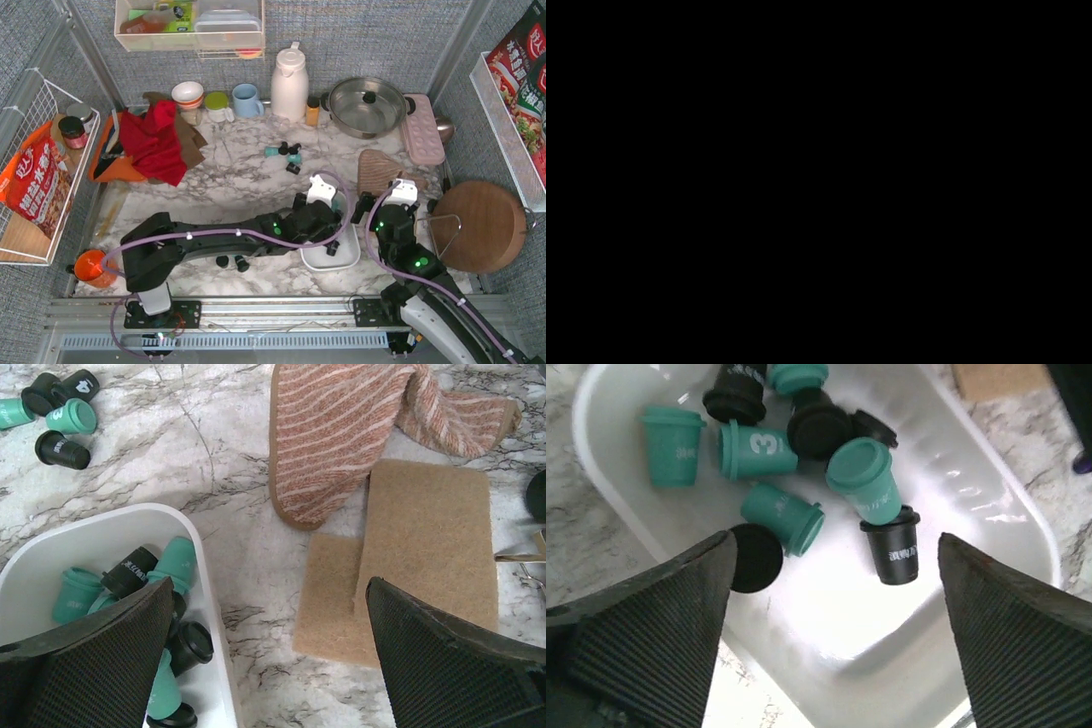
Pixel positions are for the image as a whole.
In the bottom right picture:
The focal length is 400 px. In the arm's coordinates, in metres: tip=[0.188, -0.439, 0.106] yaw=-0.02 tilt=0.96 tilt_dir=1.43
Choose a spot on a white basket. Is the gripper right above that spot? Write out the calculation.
White basket: pixel (592, 390)
Going straight down, the gripper lands at: (807, 535)
Gap right in the image: about -0.100 m
Gap up in the image: about 0.067 m
Image right, in the arm's axes = (cos(yaw), sin(yaw)) = (cos(-0.02), sin(-0.02)) = (1.000, -0.020)
Image up, in the arm's axes = (-sin(yaw), cos(yaw)) = (0.020, 1.000)
Move = gap right * image right + gap up * image up = -0.100 * (1.000, -0.020) + 0.067 * (0.020, 1.000) = (-0.099, 0.069) m
Goal = tip + move = (0.188, -0.439) + (-0.099, 0.069) = (0.089, -0.370) m
Length of the move = sqrt((-0.099)^2 + 0.069^2) = 0.121 m
Lined up (within 0.02 m)? 0.121 >= 0.02, so no
